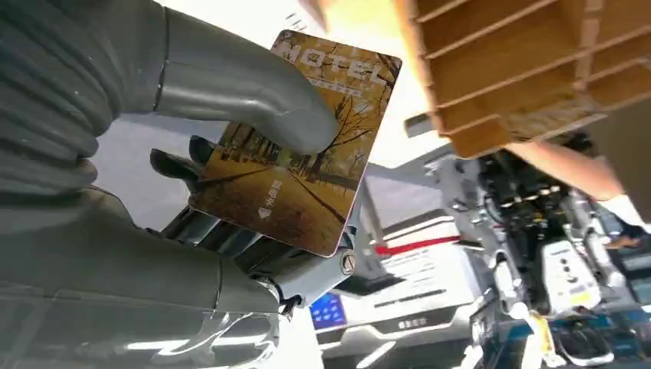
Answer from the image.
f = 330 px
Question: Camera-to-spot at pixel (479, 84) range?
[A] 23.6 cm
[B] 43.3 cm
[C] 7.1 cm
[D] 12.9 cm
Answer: [A] 23.6 cm

